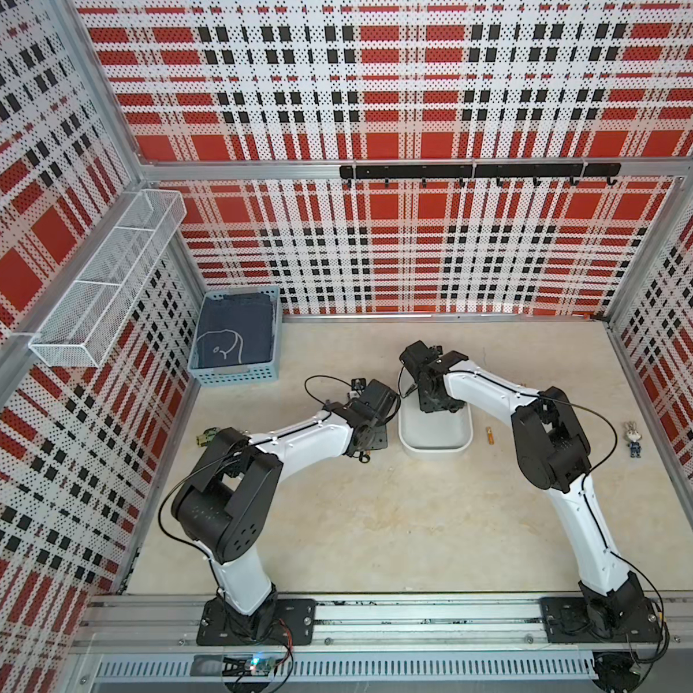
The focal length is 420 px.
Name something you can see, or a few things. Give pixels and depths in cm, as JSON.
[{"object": "aluminium base rail", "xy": [361, 645], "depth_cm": 74.4}, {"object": "folded navy blue cloth", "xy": [234, 329], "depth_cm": 109.8}, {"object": "small toy figure keychain", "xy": [632, 435], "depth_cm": 96.2}, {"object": "white wire mesh shelf", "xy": [81, 331], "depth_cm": 69.4}, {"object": "green circuit board", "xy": [252, 664], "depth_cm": 70.5}]
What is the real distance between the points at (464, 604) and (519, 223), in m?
0.859
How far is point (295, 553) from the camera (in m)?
0.838
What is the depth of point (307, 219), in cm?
104.0
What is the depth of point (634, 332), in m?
1.186
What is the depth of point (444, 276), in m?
1.201
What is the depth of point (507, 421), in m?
0.652
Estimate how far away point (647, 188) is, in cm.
97.9
